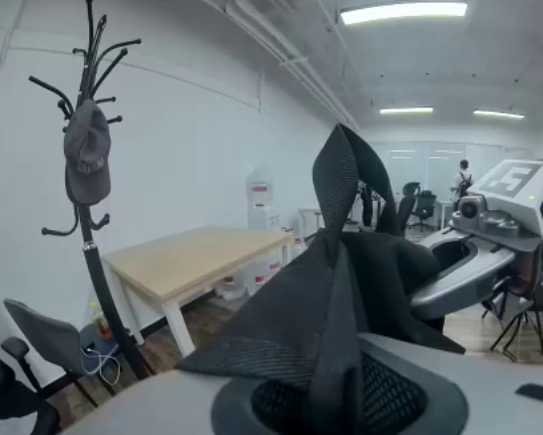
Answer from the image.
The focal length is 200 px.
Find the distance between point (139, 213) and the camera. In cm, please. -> Maybe 157.9 cm.
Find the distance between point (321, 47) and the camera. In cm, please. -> Maybe 284.4 cm.
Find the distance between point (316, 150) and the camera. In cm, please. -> Maybe 403.1 cm.
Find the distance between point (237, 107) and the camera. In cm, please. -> Maybe 236.4 cm.
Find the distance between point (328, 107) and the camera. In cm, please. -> Maybe 386.1 cm.
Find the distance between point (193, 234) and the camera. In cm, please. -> Maybe 174.1 cm.
